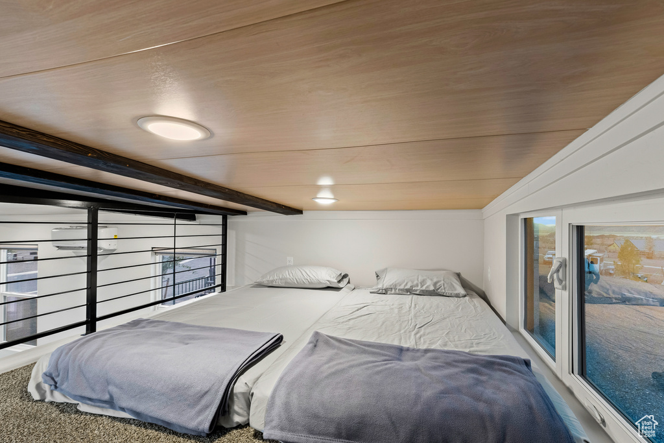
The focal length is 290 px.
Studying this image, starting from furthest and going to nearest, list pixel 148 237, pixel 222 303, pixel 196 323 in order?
pixel 148 237
pixel 222 303
pixel 196 323

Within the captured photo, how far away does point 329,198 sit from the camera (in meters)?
2.71

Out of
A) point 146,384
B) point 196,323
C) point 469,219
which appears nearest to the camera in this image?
point 146,384

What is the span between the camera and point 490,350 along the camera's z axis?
1.66m

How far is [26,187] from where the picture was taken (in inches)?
86.0

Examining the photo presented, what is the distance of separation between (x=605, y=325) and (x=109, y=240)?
5488 millimetres

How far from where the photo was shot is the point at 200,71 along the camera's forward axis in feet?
2.06

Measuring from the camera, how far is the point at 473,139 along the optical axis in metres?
1.03

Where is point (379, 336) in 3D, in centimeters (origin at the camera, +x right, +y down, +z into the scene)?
(31, 76, 192)

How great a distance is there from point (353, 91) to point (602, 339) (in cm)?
136

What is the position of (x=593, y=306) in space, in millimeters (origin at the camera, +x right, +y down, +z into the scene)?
(1095, 356, 1206)

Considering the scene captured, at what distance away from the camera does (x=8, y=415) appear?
1503mm

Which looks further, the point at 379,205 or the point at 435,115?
the point at 379,205

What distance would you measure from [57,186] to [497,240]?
3.49 m

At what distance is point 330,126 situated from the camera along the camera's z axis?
936 millimetres

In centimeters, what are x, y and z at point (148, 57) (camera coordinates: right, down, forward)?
(-37, -33, 58)

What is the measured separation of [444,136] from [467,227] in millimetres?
2769

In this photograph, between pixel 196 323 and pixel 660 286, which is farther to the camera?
pixel 196 323

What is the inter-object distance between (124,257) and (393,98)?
17.2ft

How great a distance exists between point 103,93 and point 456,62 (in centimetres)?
85

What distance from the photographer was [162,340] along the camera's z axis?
5.65 feet

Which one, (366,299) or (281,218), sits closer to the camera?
(366,299)

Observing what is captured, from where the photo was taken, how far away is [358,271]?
378 centimetres
